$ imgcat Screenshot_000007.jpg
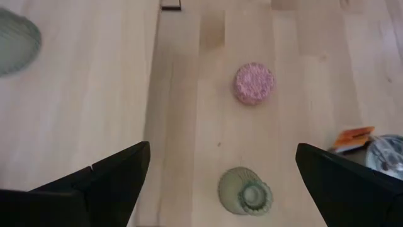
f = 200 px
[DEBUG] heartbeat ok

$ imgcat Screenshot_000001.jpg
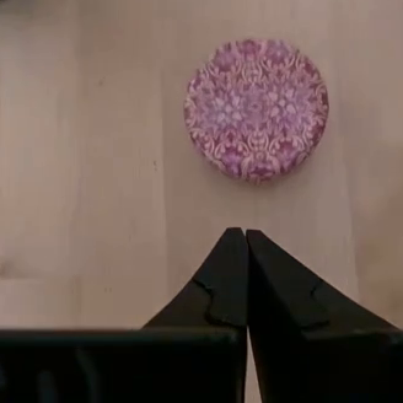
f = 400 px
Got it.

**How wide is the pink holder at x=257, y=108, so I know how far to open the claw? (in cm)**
6.0

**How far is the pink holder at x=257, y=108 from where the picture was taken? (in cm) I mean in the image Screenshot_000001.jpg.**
17.0

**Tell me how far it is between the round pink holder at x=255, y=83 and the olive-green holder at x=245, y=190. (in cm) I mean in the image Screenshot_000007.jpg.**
16.4

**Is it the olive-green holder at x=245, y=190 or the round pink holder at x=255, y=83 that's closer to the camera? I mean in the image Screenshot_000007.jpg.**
olive-green holder

